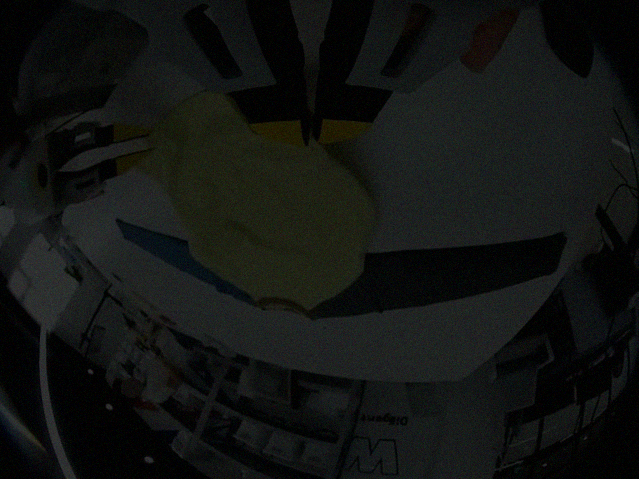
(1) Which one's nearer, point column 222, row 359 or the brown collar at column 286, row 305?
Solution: brown collar at column 286, row 305
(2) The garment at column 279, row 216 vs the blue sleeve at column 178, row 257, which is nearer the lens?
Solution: garment
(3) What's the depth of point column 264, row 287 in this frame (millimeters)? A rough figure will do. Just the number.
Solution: 386
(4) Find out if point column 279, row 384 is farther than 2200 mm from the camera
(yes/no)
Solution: No
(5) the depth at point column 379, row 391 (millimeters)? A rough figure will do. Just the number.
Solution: 1971
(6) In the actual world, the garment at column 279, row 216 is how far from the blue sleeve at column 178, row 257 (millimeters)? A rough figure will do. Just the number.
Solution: 309
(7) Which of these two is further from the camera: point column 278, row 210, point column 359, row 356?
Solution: point column 359, row 356
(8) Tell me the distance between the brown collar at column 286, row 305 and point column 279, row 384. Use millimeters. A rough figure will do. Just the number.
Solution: 1369
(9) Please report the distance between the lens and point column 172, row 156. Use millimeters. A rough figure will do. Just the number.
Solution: 211
